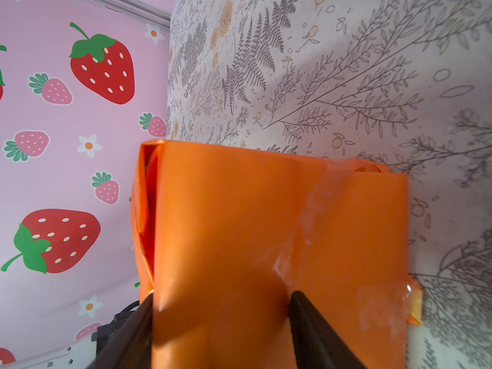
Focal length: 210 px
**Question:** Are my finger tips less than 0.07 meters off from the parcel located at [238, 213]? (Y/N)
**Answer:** Y

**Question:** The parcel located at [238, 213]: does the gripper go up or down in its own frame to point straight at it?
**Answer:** up

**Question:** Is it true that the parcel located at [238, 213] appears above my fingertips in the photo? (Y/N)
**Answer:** Y

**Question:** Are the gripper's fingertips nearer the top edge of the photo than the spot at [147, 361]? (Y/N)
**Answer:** Y

